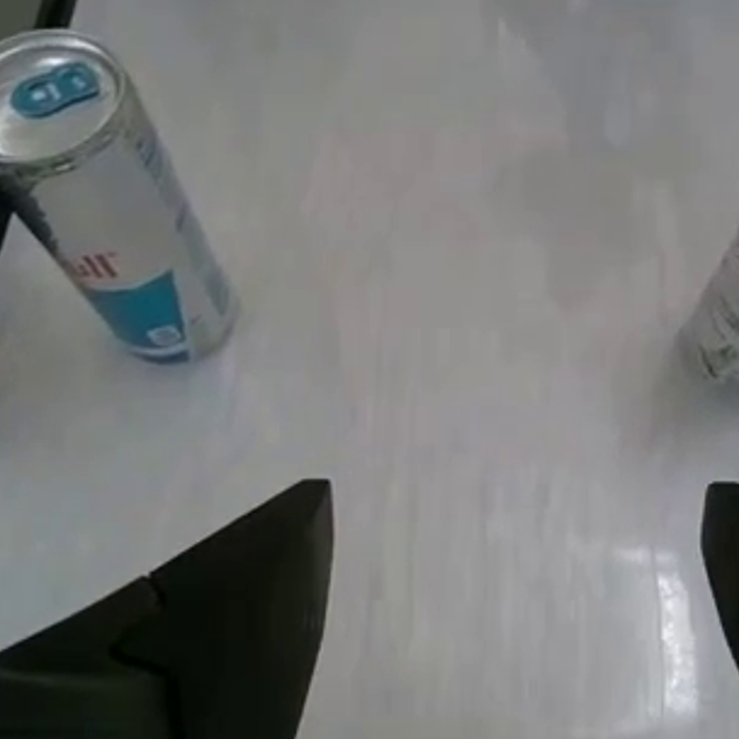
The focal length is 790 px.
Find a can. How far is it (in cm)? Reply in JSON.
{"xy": [47, 117], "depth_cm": 23.3}
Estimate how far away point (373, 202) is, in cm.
38.3
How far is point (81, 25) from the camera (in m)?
0.431
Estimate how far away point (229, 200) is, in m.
0.383
